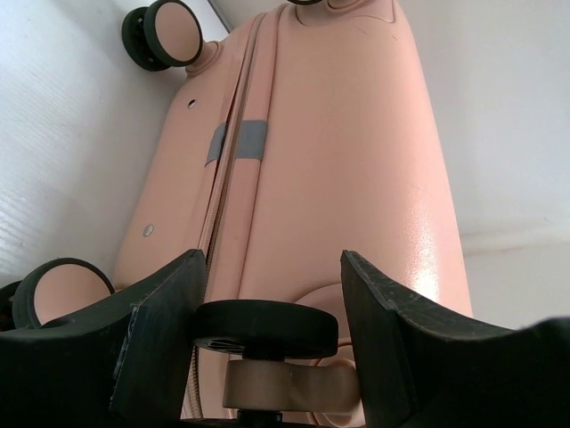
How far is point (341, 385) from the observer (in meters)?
0.115

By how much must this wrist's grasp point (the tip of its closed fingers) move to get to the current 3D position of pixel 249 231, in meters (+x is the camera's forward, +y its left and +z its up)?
(0.048, 0.015, 0.009)

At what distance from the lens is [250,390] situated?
0.105 m

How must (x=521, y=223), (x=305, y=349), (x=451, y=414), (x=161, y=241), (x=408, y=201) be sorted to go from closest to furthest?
(x=451, y=414)
(x=305, y=349)
(x=408, y=201)
(x=161, y=241)
(x=521, y=223)

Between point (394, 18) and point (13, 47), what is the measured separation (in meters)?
0.265

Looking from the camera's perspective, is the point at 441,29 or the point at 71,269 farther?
the point at 441,29

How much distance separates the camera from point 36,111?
0.240m

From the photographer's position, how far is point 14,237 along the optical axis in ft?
0.707

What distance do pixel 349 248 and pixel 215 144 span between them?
133 millimetres

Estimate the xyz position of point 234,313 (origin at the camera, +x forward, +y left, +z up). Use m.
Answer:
(0.107, 0.016, -0.029)

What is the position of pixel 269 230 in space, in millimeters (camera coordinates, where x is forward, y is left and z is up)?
(189, 10, -6)

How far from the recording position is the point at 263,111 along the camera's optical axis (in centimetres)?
23.5

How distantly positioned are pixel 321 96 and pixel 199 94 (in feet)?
0.438

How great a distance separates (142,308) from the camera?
0.086 m

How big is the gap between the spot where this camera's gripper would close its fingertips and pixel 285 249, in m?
0.032

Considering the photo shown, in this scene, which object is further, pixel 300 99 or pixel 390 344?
pixel 300 99

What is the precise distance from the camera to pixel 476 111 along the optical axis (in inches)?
22.30

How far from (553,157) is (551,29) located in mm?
276

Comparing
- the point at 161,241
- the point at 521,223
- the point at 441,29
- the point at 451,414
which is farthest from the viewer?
the point at 521,223

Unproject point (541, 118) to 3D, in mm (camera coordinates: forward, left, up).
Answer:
(561, -414, 164)

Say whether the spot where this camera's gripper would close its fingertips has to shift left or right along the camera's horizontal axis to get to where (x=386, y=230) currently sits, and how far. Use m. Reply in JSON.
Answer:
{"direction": "right", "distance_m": 0.055}

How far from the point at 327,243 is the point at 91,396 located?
12.6 centimetres

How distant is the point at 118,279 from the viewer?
26.0 centimetres

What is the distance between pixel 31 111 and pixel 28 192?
5.8 centimetres

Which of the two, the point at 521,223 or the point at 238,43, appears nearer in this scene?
the point at 238,43

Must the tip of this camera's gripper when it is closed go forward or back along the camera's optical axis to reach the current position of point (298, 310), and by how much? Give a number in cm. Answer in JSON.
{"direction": "back", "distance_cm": 4.0}

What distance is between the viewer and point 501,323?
2.656 feet
